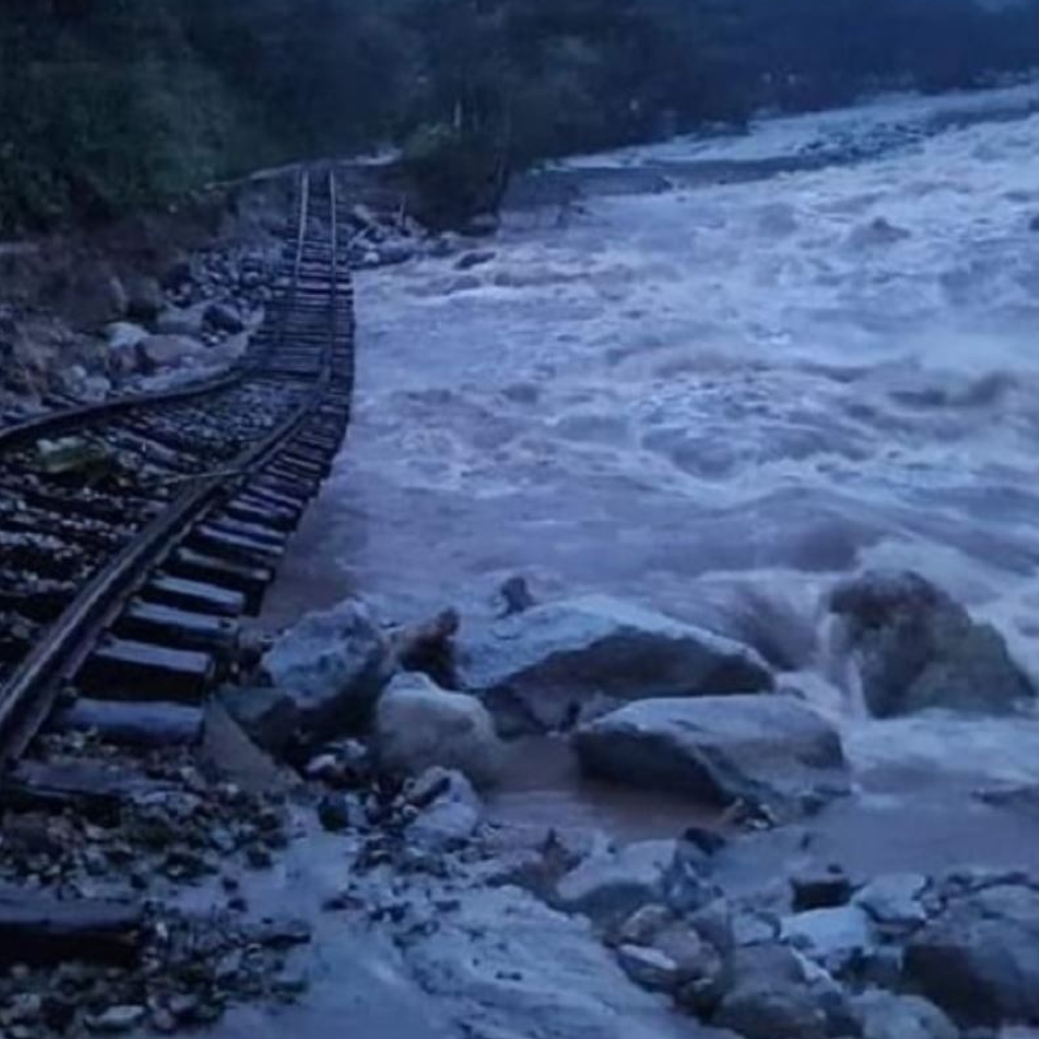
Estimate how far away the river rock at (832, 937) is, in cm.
528.1
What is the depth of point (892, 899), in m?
5.598
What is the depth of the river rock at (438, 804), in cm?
637.1
